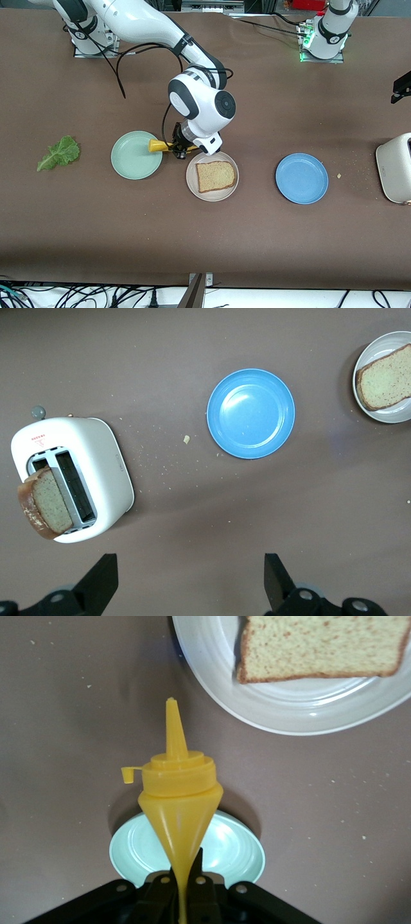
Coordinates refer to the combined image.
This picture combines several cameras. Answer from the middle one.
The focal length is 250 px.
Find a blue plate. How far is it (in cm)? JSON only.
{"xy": [251, 413], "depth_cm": 56.9}
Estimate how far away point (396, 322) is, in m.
0.560
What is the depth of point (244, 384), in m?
0.557
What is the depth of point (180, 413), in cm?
57.3
